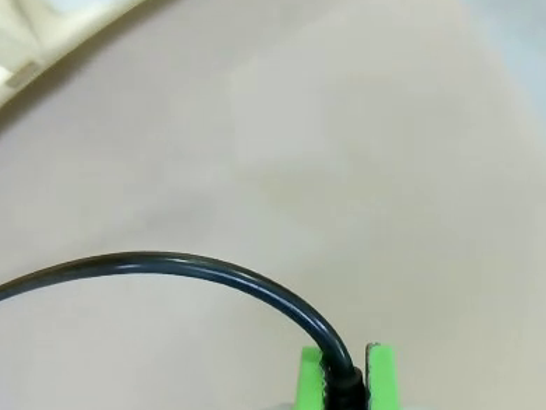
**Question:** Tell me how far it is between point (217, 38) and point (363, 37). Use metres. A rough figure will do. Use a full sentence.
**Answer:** Between point (217, 38) and point (363, 37), the distance is 0.09 m.

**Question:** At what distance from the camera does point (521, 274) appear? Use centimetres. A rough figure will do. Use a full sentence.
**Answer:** Point (521, 274) appears at a camera distance of 31 cm.

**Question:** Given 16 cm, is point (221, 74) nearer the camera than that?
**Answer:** No

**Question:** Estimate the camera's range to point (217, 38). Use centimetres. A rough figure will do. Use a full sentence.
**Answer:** The camera sees point (217, 38) at a depth of 32 cm.

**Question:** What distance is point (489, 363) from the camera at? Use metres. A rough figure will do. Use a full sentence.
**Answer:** In this image, the depth of point (489, 363) is roughly 0.31 m.

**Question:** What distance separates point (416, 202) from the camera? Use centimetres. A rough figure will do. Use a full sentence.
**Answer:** The range from the camera to point (416, 202) is 32 cm.

